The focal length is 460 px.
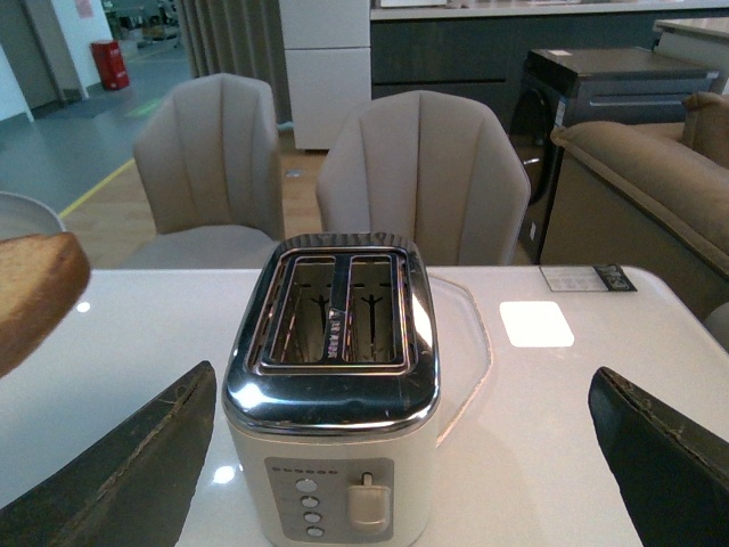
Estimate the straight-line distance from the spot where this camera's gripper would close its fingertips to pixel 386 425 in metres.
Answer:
0.187

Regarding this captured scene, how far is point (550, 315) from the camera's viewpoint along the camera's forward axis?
2.156ft

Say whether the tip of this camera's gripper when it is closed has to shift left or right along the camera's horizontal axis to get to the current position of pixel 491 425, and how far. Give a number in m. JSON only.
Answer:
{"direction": "right", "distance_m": 0.132}

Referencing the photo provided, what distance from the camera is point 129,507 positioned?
6.9cm

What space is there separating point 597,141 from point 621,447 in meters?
1.681

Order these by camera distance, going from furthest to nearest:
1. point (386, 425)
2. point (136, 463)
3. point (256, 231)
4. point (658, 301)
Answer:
point (256, 231) > point (658, 301) > point (386, 425) > point (136, 463)

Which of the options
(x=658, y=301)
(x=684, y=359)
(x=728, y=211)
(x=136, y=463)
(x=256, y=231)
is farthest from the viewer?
(x=256, y=231)

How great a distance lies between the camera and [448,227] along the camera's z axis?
1163mm

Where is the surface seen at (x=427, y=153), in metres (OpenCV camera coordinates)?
(0.153, -0.305, 1.103)

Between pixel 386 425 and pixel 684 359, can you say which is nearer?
pixel 386 425

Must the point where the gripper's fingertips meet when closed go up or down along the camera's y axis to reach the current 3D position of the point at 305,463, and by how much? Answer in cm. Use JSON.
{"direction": "down", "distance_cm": 9.5}

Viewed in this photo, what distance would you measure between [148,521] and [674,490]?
0.088 meters

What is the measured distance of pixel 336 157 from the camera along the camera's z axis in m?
1.046

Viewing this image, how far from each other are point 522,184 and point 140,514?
1066 millimetres

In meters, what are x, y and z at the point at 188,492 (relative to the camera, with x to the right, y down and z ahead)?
(-0.034, 0.042, 0.087)

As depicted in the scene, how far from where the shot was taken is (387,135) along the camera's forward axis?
1.085 metres

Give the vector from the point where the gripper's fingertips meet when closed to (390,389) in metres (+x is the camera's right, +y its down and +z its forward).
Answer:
(0.009, 0.049, 0.192)

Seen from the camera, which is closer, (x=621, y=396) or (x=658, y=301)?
(x=621, y=396)

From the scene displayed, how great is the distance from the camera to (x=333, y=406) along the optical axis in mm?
283

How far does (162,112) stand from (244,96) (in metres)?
0.254

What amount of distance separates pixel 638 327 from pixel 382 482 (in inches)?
20.05

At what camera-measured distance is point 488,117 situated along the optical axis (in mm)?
1066

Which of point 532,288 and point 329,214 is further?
point 329,214

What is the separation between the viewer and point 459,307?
26.53 inches

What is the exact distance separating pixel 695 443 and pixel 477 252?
109.5cm

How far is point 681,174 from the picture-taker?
45.79 inches

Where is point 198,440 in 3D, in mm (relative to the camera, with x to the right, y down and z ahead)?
(-33, 32, 90)
